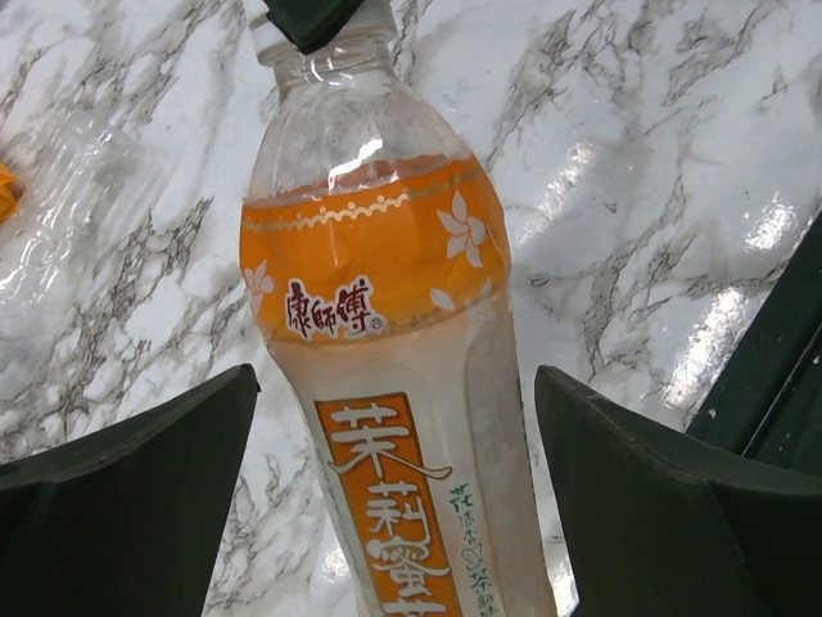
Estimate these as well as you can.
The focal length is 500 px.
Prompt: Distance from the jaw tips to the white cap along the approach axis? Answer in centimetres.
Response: 3.0 cm

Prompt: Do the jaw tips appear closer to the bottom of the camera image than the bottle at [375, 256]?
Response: yes

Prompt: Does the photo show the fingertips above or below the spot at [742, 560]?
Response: above

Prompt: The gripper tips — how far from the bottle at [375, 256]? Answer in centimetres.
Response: 5.9 cm

